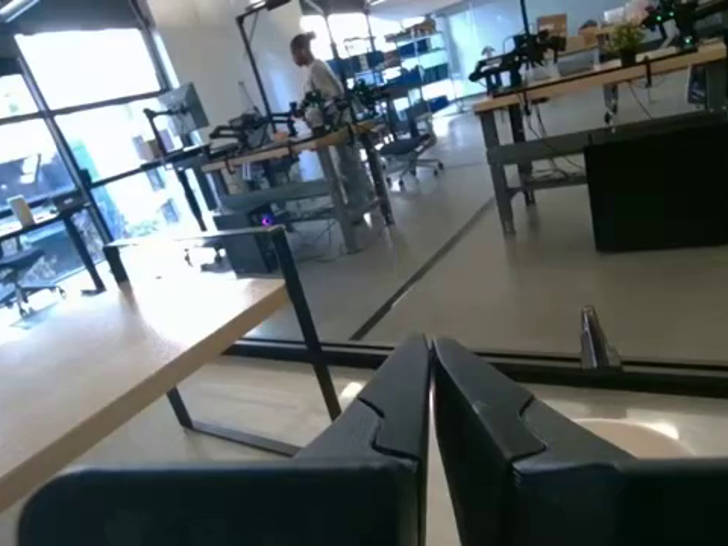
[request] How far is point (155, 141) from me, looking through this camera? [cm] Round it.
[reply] About 461 centimetres
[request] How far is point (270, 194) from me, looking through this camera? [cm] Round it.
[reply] About 417 centimetres
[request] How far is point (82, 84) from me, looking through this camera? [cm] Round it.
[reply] About 461 centimetres
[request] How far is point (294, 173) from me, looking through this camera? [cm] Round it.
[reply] About 414 centimetres
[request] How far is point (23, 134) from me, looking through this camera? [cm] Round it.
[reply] About 437 centimetres
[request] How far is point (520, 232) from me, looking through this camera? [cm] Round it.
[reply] About 307 centimetres
